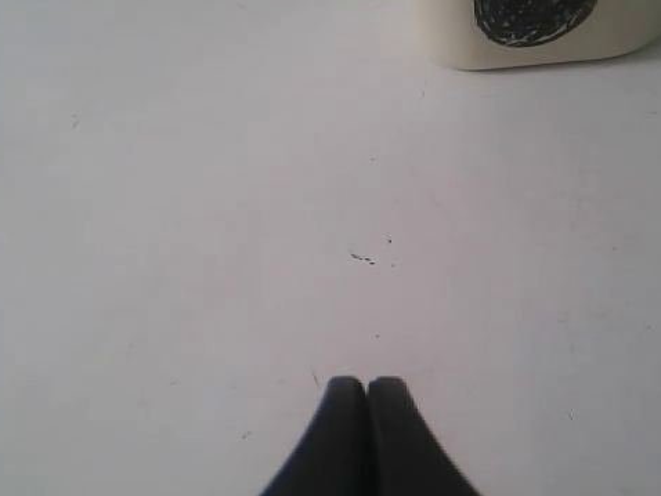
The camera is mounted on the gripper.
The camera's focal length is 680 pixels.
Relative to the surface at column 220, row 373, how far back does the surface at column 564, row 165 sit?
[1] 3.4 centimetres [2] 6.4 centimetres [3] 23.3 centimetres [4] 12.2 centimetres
[2] 6.4 centimetres
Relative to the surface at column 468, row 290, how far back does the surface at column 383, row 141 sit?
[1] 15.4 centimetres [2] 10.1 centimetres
[2] 10.1 centimetres
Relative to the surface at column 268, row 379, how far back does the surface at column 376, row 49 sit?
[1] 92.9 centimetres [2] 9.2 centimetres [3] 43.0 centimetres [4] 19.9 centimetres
[4] 19.9 centimetres
